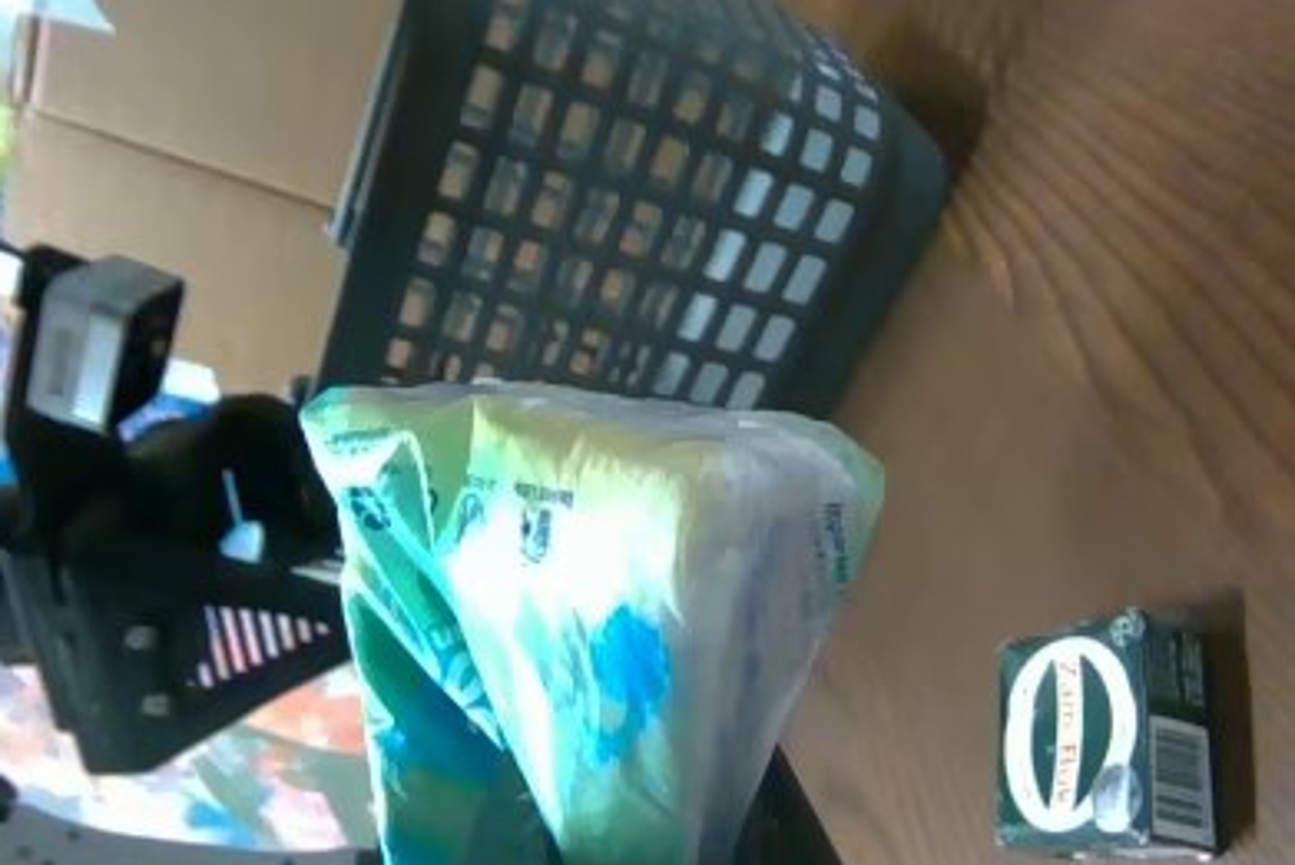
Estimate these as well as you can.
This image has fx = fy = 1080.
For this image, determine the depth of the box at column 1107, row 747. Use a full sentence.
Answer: Measured from the camera, the box at column 1107, row 747 is 29.3 centimeters away.
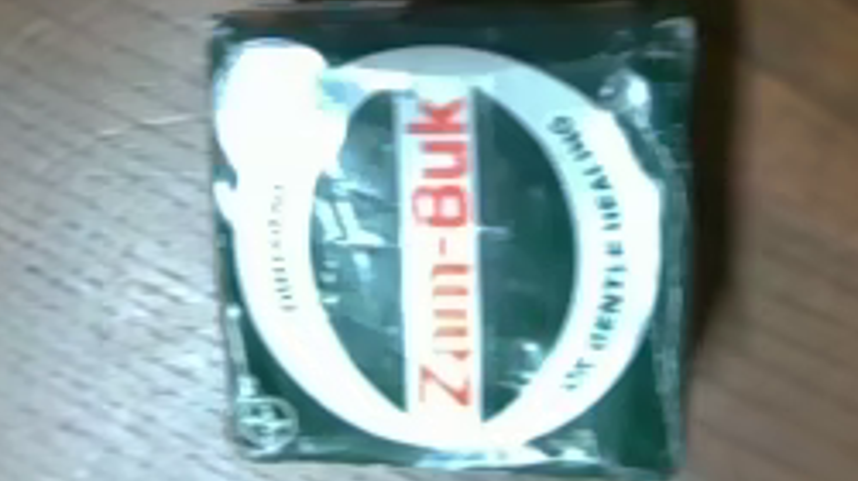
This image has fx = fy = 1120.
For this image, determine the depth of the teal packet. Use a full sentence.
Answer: Measured from the camera, the teal packet is 14.2 centimeters away.
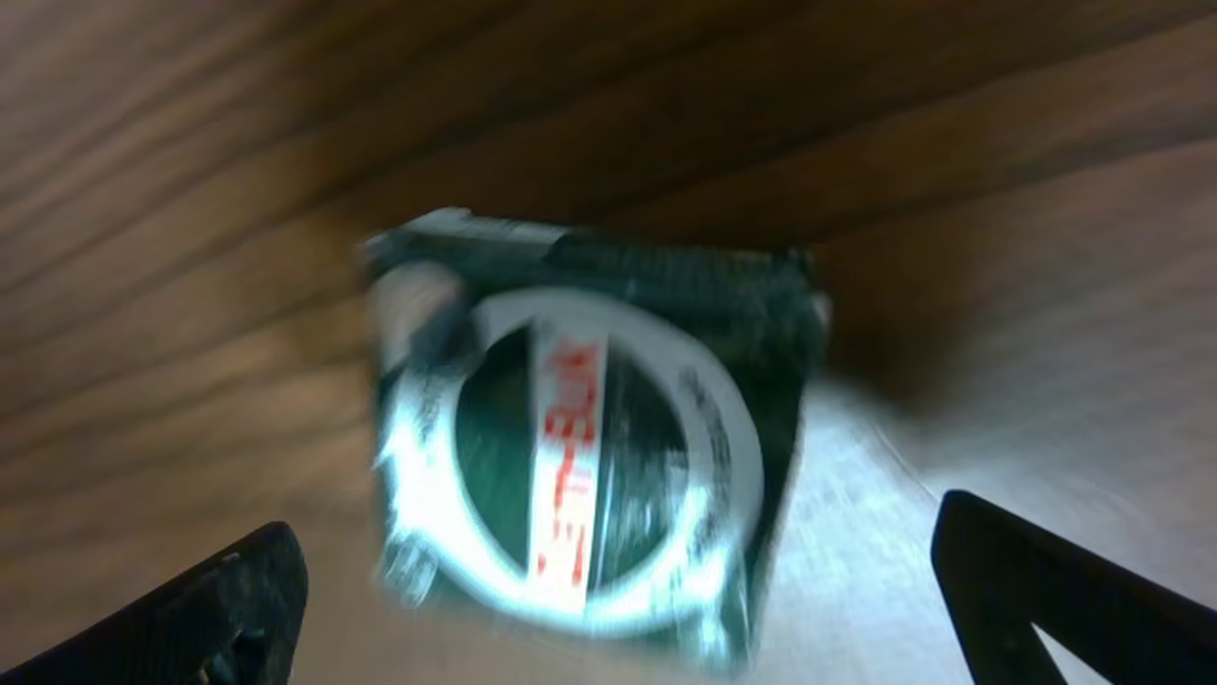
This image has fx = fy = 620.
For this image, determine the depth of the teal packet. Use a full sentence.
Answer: Measured from the camera, the teal packet is 8.6 centimeters away.
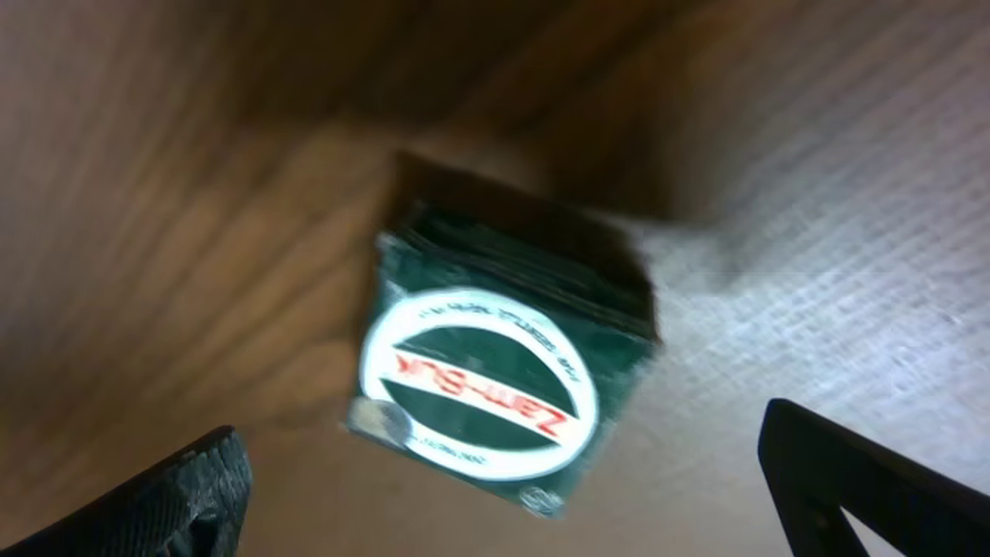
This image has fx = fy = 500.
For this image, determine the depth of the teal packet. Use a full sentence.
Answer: Measured from the camera, the teal packet is 11.1 centimeters away.
